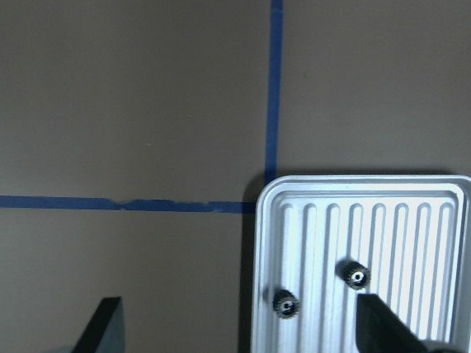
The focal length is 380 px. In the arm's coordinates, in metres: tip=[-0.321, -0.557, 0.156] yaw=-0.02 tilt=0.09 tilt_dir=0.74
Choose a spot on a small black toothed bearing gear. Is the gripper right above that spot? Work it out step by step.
Small black toothed bearing gear: pixel (286, 306)
Going straight down, the gripper lands at: (211, 224)
Error right in the image ≈ 0.062 m
Error up in the image ≈ -0.072 m
Image right, in the arm's axes = (cos(yaw), sin(yaw)) = (cos(-0.02), sin(-0.02)) = (1.000, -0.020)
Image up, in the arm's axes = (-sin(yaw), cos(yaw)) = (0.020, 1.000)
Move = error right × image right + error up × image up = 0.062 × (1.000, -0.020) + (-0.072) × (0.020, 1.000) = (0.061, -0.073) m
New position = tip + move = (-0.321, -0.557) + (0.061, -0.073) = (-0.260, -0.630) m
Length of the move = √(0.061² + (-0.073)²) = 0.095 m
Lined up (within 0.02 m)? 0.095 ≥ 0.02, so no
